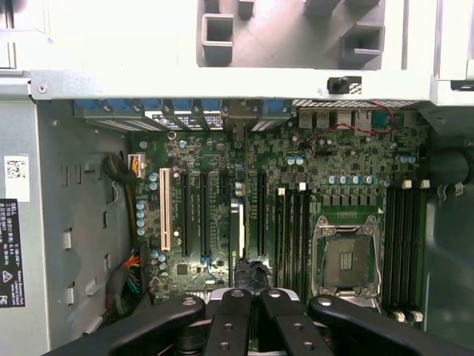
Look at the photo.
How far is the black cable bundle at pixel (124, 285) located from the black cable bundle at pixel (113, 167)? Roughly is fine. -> about 116 mm
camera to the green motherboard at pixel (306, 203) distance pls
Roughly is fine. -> about 316 mm
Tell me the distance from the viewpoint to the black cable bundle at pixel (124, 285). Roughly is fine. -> about 279 mm
